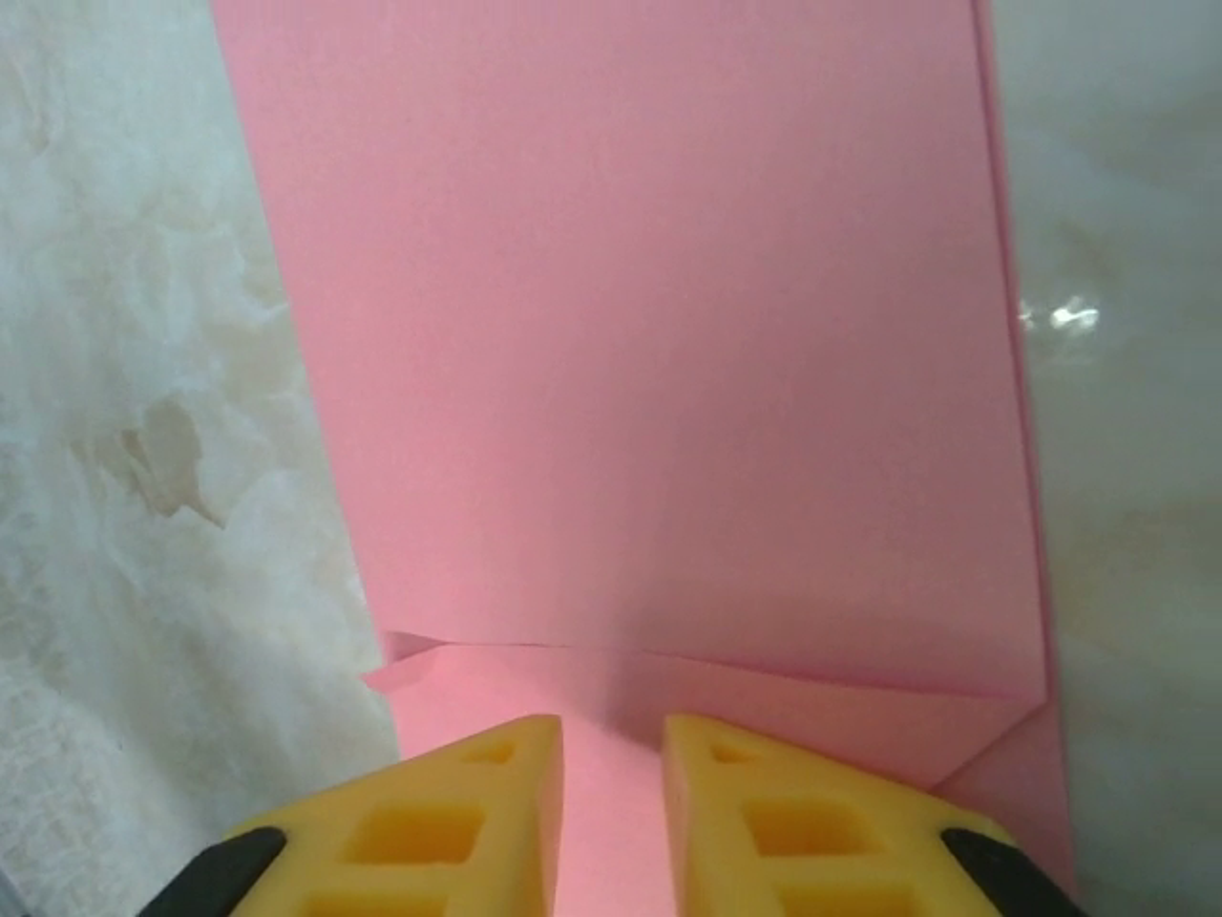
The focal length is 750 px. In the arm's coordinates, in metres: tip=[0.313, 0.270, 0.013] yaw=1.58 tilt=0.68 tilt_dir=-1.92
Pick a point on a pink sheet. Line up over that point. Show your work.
Pink sheet: pixel (646, 276)
Where the gripper would land: (639, 732)
Error right in the image ~ 0.002 m
Error up in the image ~ 0.057 m
Image right, in the arm's axes = (cos(yaw), sin(yaw)) = (cos(1.58), sin(1.58)) = (-0.009, 1.000)
Image up, in the arm's axes = (-sin(yaw), cos(yaw)) = (-1.000, -0.009)
Move = error right * image right + error up * image up = 0.002 * (-0.009, 1.000) + 0.057 * (-1.000, -0.009) = (-0.057, 0.001) m
Goal = tip + move = (0.313, 0.270) + (-0.057, 0.001) = (0.256, 0.271) m
Length of the move = sqrt((-0.057)**2 + 0.001**2) = 0.057 m
Lined up before moving (within 0.02 m)? 0.057 >= 0.02, so no
